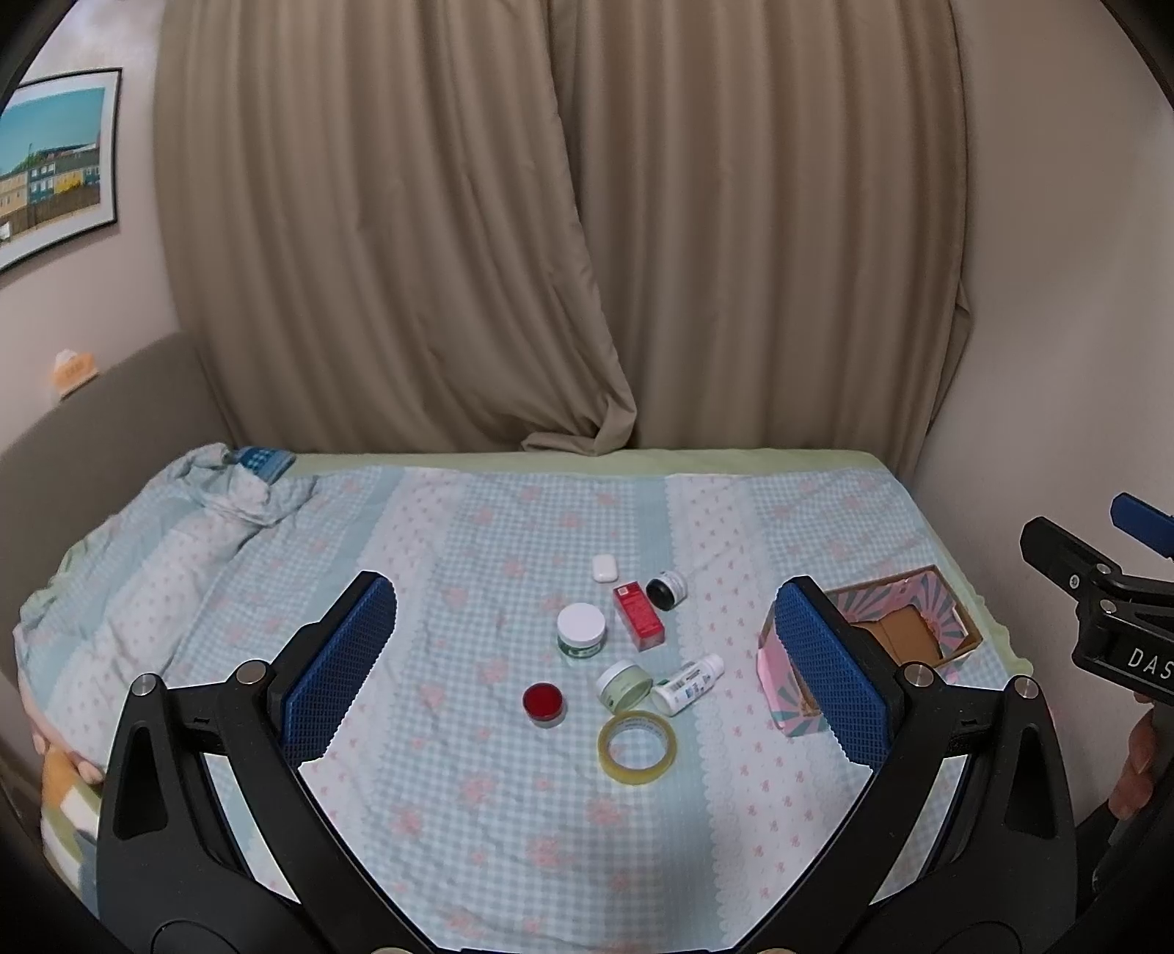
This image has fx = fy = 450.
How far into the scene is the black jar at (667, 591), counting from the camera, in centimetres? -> about 71.2 centimetres
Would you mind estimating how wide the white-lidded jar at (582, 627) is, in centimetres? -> about 7.7 centimetres
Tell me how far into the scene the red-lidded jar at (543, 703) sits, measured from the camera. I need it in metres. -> about 0.544 metres
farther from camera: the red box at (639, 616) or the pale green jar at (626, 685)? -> the red box
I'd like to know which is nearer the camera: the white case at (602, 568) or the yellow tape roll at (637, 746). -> the yellow tape roll
